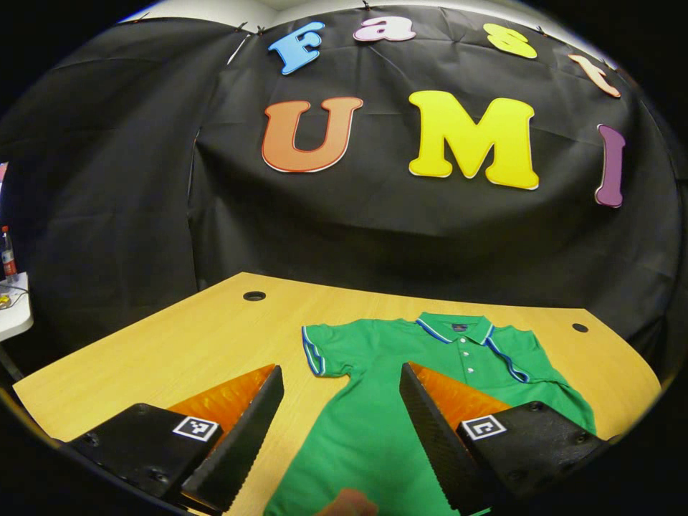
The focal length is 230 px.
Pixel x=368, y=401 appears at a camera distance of 22.3 cm.
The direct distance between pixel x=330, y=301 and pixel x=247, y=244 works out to 36.8 cm.
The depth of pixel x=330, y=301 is 51.1 cm.
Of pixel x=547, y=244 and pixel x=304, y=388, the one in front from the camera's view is pixel x=304, y=388.
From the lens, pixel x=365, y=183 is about 52.8 cm away.
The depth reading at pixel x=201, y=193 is 65.2 cm.
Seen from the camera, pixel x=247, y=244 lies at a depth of 69.0 cm.
